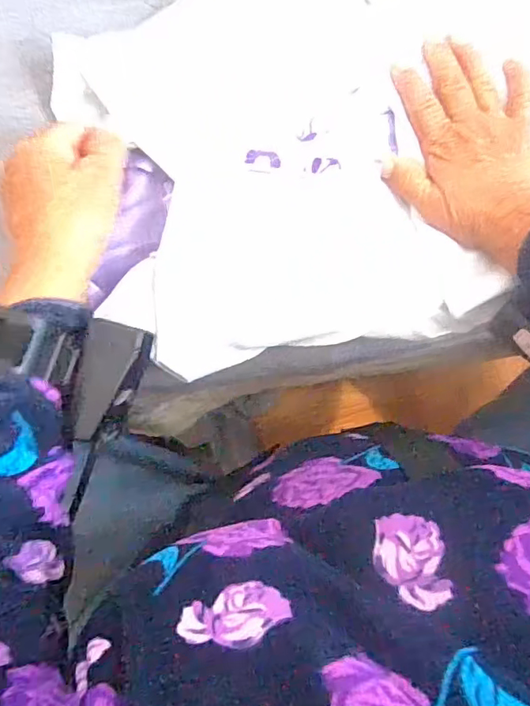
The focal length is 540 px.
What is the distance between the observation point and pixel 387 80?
0.390 meters

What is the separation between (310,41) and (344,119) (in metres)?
0.059

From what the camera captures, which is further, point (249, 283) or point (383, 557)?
point (249, 283)

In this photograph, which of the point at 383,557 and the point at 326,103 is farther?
the point at 326,103

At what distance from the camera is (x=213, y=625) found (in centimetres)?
21.8

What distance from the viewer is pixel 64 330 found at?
1.037 ft

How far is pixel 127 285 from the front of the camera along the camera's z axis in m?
0.379

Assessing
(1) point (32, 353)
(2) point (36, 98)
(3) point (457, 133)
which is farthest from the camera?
(2) point (36, 98)

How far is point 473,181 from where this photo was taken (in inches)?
14.41

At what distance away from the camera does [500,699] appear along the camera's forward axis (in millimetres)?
151

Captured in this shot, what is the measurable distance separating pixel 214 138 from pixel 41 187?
12.6 centimetres

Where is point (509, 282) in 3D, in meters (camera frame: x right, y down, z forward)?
(0.167, -0.049, 0.359)

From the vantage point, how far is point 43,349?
1.007 feet

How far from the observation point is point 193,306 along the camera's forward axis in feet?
1.289

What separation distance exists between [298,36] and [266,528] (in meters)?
0.332

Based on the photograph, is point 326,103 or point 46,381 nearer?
point 46,381

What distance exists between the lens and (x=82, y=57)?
0.390 meters

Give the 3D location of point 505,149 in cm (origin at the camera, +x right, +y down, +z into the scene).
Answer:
(16.9, -14.4, 37.1)

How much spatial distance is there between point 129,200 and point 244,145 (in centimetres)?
9.3

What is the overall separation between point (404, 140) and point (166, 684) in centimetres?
36.7

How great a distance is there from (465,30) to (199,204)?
0.235 m

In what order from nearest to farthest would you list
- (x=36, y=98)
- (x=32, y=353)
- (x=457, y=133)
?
1. (x=32, y=353)
2. (x=457, y=133)
3. (x=36, y=98)

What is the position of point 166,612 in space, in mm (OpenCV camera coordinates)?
(-42, 113, 237)
